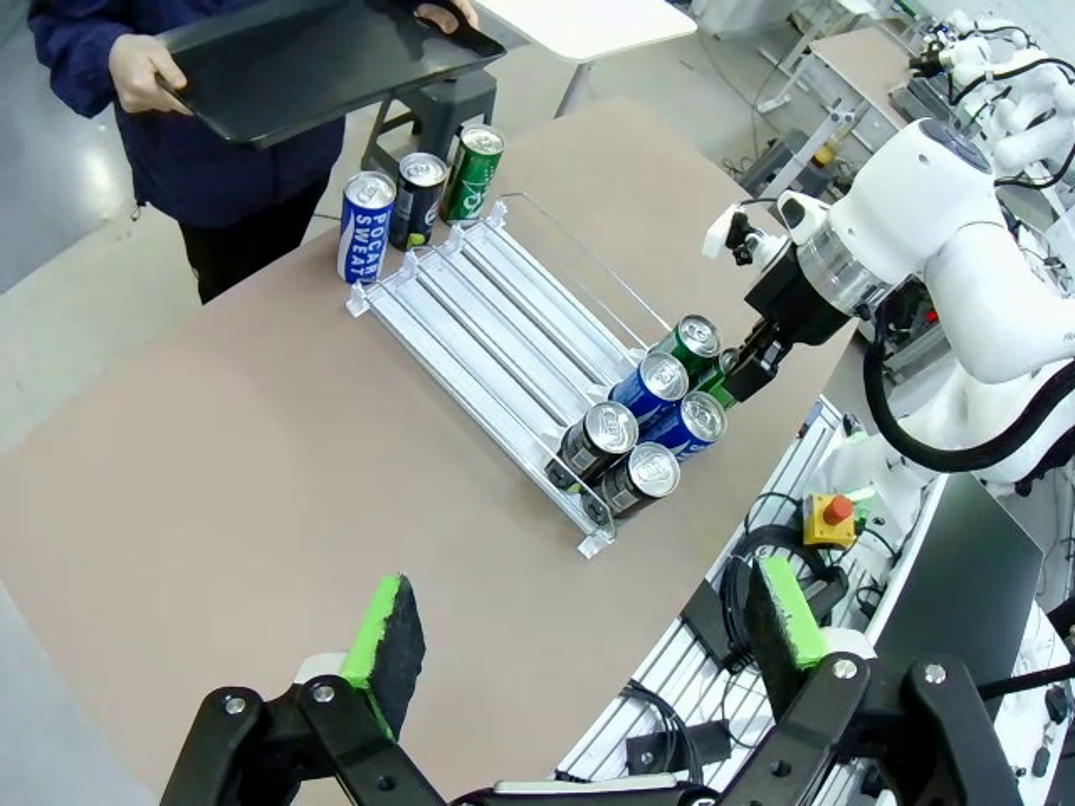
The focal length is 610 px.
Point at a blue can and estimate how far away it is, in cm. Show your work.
Location: (659, 382)
Edge pixels: (630, 409), (679, 362)
Apparent span = sqrt((679 - 630)^2 + (409 - 362)^2) = 68 px
Real span ≈ 6.7 cm
Distance from the camera = focal length * real span / apparent span = 610 * 6.7 / 68 = 60.1 cm
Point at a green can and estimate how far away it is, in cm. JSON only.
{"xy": [479, 151], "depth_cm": 62.8}
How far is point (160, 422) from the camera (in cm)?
52.6
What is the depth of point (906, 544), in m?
0.925
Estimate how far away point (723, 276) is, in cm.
87.4
